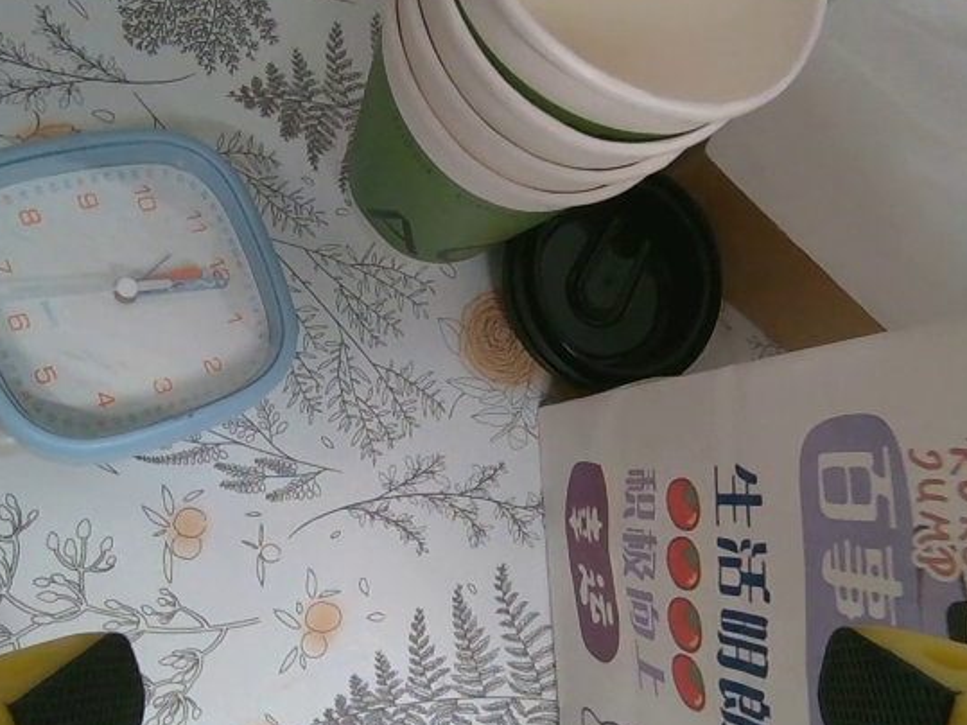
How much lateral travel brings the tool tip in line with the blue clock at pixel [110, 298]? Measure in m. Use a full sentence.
The side-to-side move that centers the gripper on the blue clock at pixel [110, 298] is 0.108m to the left.
